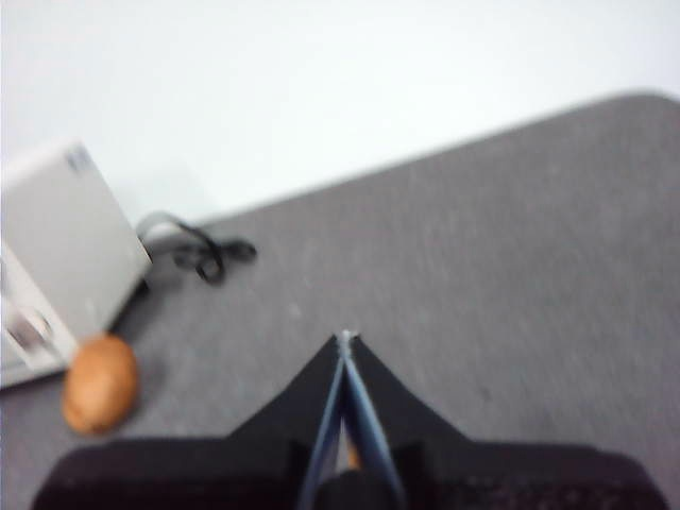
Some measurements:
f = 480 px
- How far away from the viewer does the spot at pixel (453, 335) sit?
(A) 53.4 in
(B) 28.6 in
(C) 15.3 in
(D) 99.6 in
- (C) 15.3 in
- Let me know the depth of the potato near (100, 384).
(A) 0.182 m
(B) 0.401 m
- (B) 0.401 m
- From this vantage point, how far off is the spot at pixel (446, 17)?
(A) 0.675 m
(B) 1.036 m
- (A) 0.675 m
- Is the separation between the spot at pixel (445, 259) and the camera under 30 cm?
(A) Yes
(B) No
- (B) No
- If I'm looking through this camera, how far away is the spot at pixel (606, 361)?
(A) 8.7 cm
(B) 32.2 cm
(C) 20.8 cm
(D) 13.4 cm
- (B) 32.2 cm
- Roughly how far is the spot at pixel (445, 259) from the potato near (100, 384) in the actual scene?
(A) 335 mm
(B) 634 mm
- (A) 335 mm
